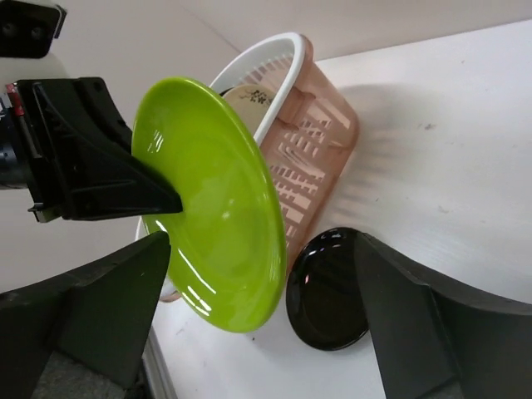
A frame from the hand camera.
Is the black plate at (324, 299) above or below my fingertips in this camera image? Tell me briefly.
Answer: The black plate at (324, 299) appears below the fingertips in the camera image.
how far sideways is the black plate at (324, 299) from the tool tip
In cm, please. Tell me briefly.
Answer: Best guess: 6.9 cm to the right.
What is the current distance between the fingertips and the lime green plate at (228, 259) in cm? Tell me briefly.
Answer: Around 5.9 cm, I'd say.
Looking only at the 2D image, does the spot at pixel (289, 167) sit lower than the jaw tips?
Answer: No.
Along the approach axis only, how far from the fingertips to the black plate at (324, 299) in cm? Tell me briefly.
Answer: Still 8.2 cm.
